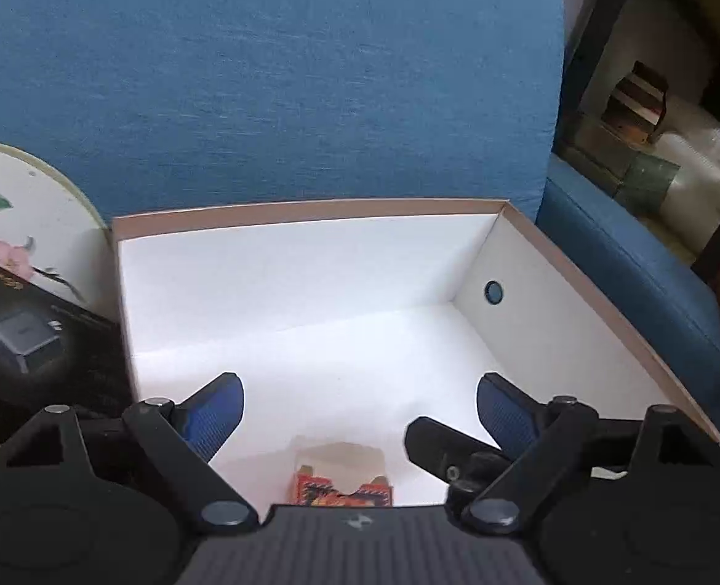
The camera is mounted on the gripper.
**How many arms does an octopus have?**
Eight arms

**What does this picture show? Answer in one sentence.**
It shows a black gripper over an open white-lined box, with a small red item in the box and blue upholstery behind it.

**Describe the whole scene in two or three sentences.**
An open box with a white inside and a tan rim sits against blue upholstered furniture, with a small red item inside it near the gripper. To the left are a rounded white object with a pink flower design and a dark item with a grey block shape on it. The black gripper's two fingers reach in from the bottom of the view.

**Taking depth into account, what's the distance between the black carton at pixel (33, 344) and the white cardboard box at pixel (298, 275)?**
173mm

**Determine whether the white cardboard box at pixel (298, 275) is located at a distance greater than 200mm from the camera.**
yes

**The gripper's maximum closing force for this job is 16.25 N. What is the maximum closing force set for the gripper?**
The maximum closing force is 16.25 N.

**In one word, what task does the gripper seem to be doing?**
Picking

